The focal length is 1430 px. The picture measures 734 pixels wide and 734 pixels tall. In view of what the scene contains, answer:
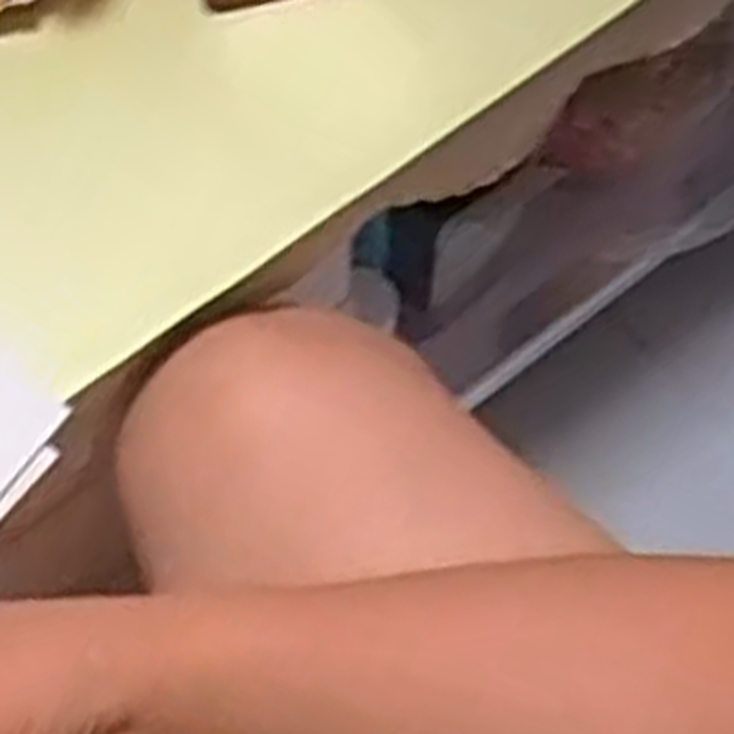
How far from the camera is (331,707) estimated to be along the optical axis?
41.7cm

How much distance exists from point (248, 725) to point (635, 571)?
0.406 ft

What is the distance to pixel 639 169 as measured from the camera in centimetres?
90.8

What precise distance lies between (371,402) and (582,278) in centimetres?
46.3

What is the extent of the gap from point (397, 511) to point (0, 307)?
0.220m

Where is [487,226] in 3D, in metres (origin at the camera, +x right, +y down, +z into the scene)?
(0.069, -0.083, 0.843)

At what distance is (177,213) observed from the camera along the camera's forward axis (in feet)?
2.089

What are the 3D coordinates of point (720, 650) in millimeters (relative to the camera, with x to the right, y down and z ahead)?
(96, 77, 407)

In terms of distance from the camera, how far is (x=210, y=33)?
22.92 inches

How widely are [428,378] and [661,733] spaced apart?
0.193m

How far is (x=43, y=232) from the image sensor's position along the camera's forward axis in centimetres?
62.0

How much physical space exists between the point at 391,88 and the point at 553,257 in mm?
351

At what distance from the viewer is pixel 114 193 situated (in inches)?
24.45

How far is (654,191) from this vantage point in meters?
0.920

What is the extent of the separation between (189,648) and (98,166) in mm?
270

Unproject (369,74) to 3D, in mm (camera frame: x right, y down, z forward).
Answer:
(1, -127, 618)

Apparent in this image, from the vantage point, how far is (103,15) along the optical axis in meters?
0.574

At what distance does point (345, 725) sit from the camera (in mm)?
418
